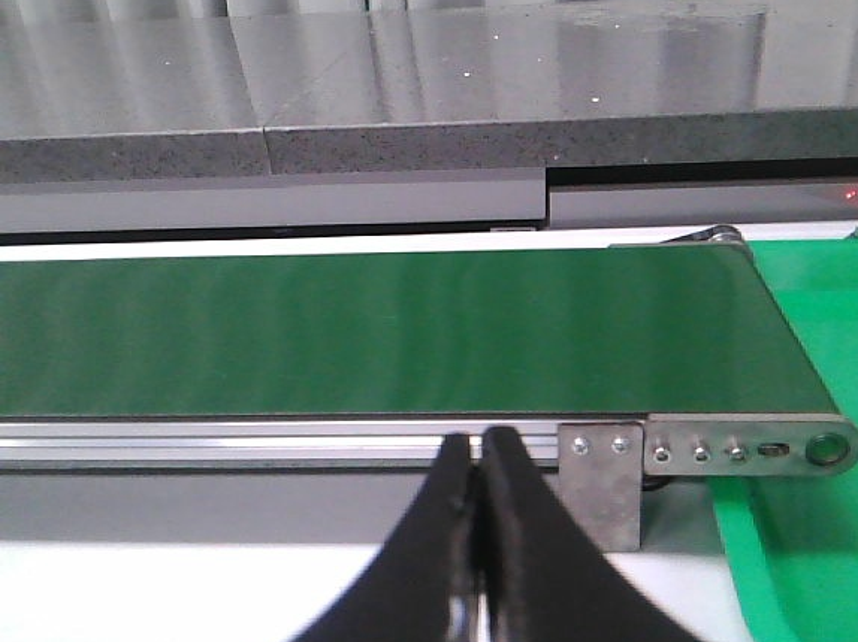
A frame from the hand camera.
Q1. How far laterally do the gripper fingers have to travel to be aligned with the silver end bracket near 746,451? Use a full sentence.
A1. To line the gripper up with the silver end bracket near 746,451, it needs to move 10.1 cm to the right.

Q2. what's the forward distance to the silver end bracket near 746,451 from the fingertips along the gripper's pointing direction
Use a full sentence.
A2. The gripper's remaining advance to be level with the silver end bracket near 746,451 is 14.8 cm.

